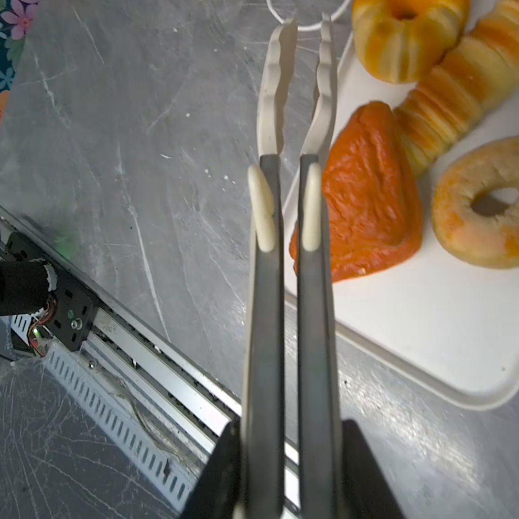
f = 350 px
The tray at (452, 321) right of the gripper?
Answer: yes
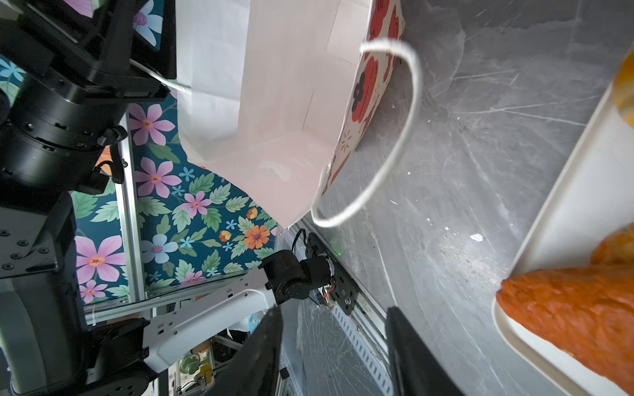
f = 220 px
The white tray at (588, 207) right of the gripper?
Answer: yes
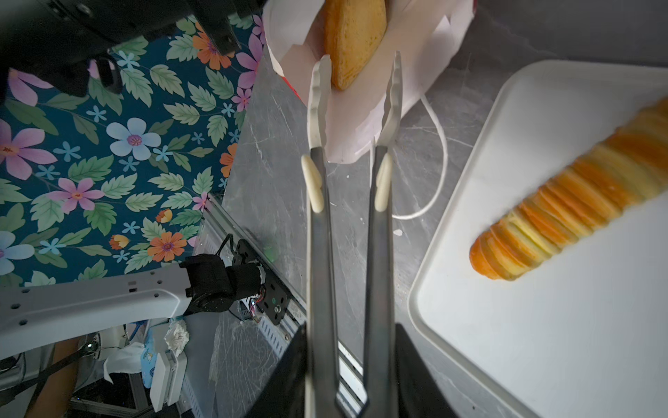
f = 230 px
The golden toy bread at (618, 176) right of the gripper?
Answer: yes
